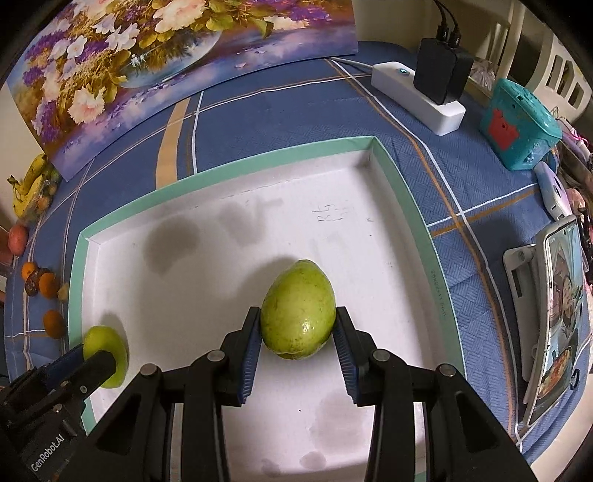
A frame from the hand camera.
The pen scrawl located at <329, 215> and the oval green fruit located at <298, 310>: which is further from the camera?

The pen scrawl

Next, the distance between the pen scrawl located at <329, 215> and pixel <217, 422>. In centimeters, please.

13.7 cm

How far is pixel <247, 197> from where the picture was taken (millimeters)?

169 mm

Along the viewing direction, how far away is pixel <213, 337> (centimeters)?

13.6 cm

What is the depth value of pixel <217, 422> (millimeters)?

46 mm

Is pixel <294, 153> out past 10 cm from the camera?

Yep

